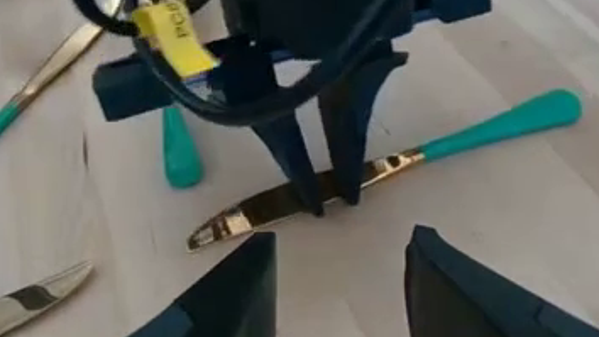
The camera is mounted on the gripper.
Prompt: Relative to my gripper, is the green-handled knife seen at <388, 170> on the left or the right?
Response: right

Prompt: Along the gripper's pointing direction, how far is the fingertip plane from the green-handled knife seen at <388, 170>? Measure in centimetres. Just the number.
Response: 17.8

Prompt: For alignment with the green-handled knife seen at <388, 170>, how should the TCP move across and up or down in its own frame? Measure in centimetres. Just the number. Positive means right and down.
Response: [3.8, 4.7]

